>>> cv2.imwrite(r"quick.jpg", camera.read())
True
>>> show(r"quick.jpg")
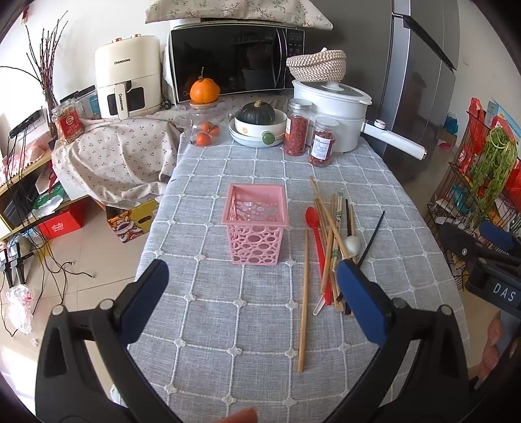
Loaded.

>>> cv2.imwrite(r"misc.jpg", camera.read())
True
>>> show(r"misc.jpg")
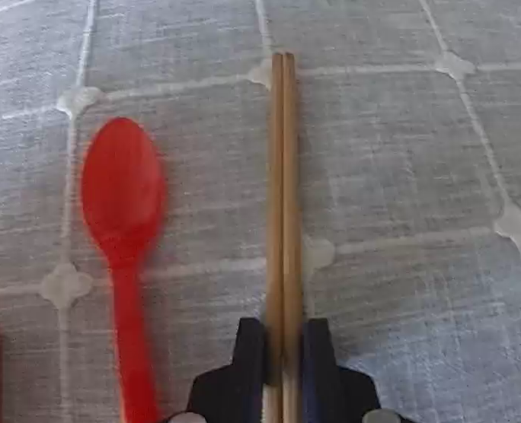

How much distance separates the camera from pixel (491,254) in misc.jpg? Somewhere near 136mm.
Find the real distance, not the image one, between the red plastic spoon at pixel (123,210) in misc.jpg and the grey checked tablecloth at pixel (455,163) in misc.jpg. It's about 110mm.
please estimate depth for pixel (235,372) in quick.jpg Close to 181mm.
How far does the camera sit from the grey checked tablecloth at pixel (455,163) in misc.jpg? 151mm, roughly.
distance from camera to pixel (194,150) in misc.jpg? It's about 154mm away.
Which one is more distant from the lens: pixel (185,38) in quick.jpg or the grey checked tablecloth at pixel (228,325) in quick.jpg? Pixel (185,38) in quick.jpg is the farther one.
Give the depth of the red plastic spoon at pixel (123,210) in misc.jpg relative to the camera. Close to 140mm.
